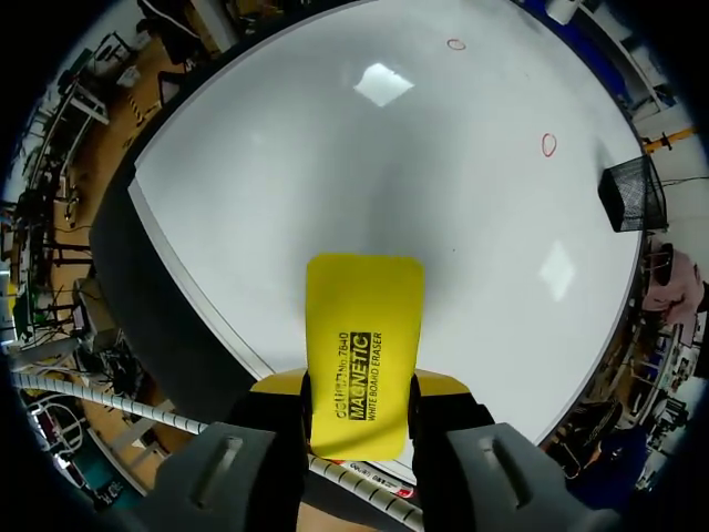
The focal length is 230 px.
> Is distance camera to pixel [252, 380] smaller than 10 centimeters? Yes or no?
No.
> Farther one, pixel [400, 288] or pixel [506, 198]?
Pixel [506, 198].
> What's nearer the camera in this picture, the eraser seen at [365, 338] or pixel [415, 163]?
The eraser seen at [365, 338].
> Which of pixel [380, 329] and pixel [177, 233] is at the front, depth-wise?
Pixel [380, 329].
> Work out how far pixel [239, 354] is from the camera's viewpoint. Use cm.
About 15.8 centimeters.
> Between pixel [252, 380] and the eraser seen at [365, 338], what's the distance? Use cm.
About 13.1 centimeters.
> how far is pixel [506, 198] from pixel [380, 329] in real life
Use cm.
About 16.2 centimeters.
